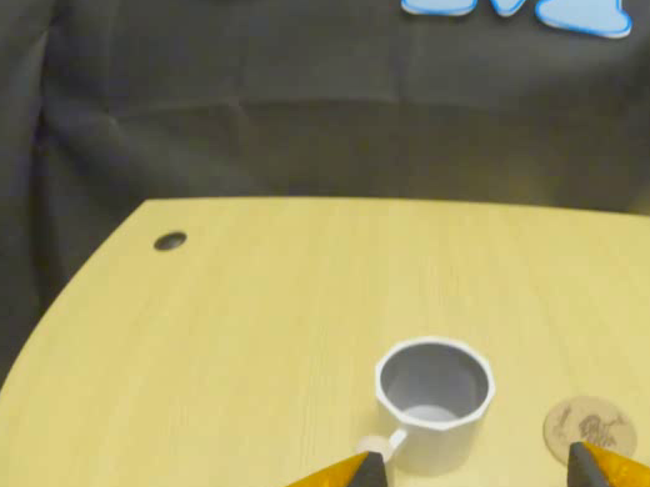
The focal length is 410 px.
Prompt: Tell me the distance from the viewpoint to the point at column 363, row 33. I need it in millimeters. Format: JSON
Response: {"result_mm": 541}

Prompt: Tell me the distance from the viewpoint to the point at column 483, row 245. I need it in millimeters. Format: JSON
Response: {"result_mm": 513}

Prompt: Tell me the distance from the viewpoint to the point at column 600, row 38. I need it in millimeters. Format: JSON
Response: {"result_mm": 424}

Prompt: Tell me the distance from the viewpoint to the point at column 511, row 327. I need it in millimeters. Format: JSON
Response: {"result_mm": 377}

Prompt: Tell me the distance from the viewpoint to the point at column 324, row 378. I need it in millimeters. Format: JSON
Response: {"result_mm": 342}

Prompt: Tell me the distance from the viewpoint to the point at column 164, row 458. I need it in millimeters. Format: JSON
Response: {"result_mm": 279}

